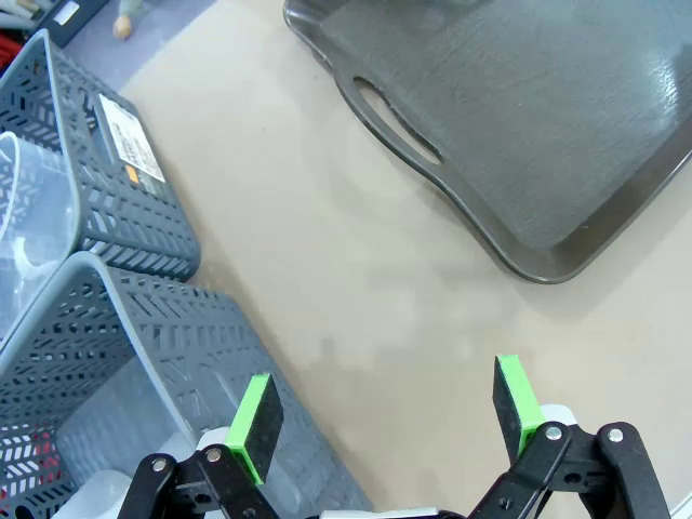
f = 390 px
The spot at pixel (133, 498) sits 3.0 in from the camera.
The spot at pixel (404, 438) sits 9.3 in from the camera.
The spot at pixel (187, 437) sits 5.2 in from the camera.
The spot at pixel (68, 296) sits 6.5 in from the camera.
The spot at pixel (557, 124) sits 8.9 in from the camera.
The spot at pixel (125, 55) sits 61.8 in from the camera.
